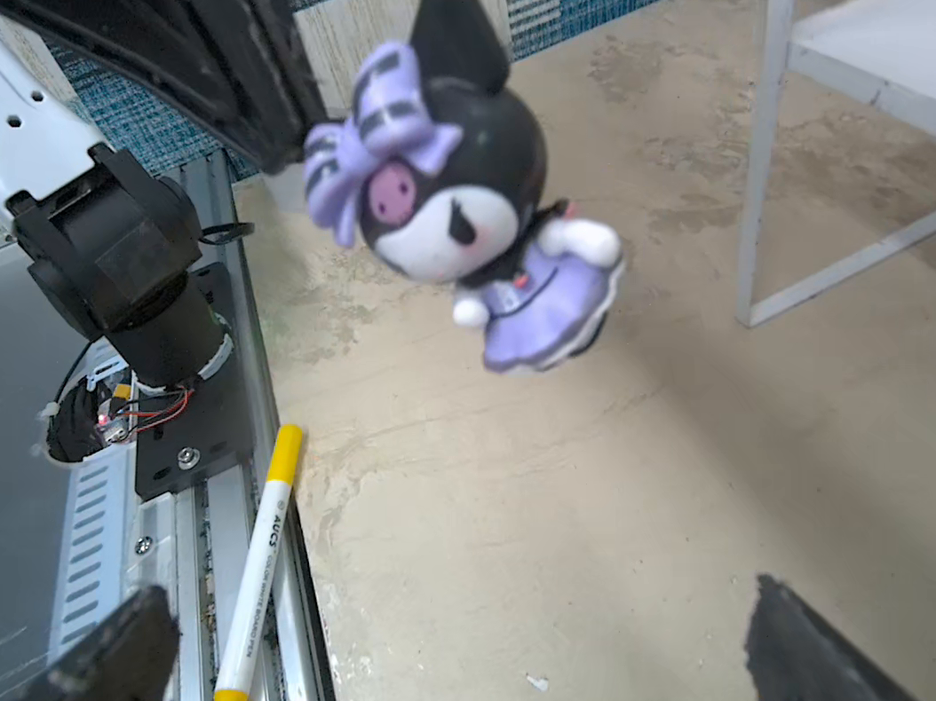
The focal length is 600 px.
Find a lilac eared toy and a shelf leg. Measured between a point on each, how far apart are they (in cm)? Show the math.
Lilac eared toy: pixel (428, 169), depth ~ 9.1 cm
Shelf leg: pixel (884, 250), depth ~ 36.7 cm
Difference in the image plane ~ 26.3 cm
Depth difference = 36.7 - 9.1 = 27.6 cm
Distance = sqrt(difference in the image plane**2 + depth difference**2) = sqrt(26.3**2 + 27.6**2) = 38.1 cm
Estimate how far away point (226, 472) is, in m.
0.366
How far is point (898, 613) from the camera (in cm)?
24.1
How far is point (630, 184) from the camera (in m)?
0.471
